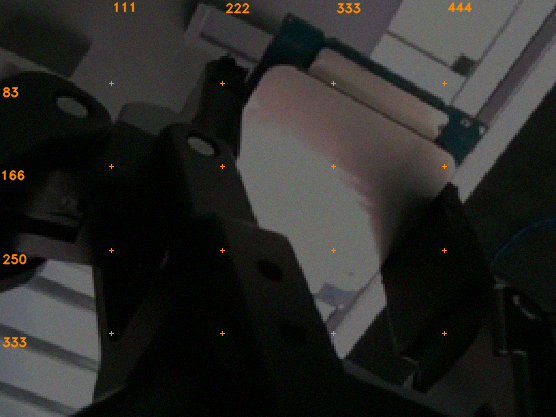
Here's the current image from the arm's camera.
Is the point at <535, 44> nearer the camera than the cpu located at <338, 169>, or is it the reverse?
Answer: the cpu located at <338, 169>
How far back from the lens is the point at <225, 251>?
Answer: 8.9 cm
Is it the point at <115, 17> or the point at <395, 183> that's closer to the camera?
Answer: the point at <395, 183>
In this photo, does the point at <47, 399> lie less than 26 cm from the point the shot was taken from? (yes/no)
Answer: no
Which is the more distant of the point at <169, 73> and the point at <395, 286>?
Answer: the point at <169, 73>
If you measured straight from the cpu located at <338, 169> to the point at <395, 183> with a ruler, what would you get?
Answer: 1.3 cm
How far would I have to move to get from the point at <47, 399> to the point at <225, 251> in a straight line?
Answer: 37.7 cm
